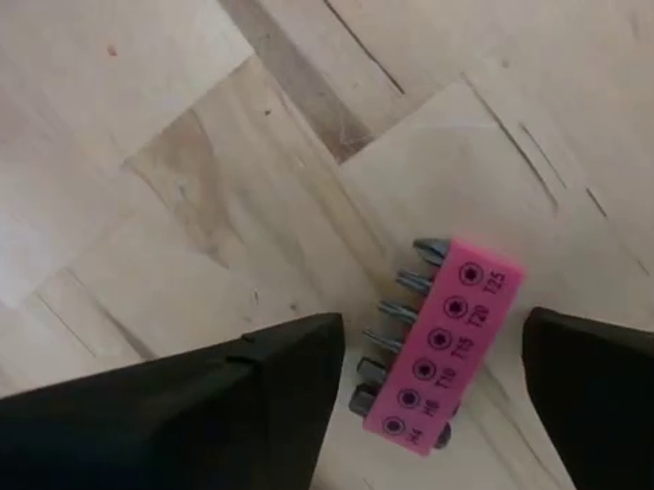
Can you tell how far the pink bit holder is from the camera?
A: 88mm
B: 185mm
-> A: 88mm
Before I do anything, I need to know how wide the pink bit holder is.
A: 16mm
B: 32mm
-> A: 16mm
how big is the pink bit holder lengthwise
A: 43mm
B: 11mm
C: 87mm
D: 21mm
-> A: 43mm
